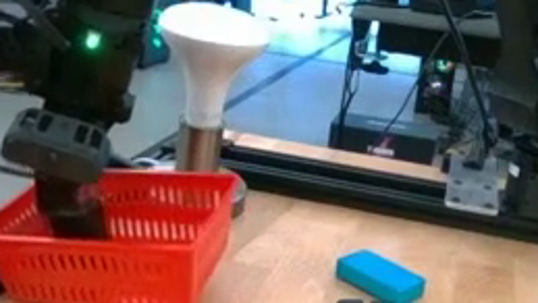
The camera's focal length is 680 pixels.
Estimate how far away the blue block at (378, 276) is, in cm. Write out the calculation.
True size ≈ 6.6 cm
Edges: (340, 257), (418, 296)
Size in the image = sqrt((418 - 340)^2 + (296 - 257)^2) = 87 px
Depth = focal length * true size / size in the image = 680 * 6.6 / 87 = 51.6 cm
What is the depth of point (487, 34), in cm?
99.6
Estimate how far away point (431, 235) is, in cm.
61.6
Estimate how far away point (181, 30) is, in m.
0.533
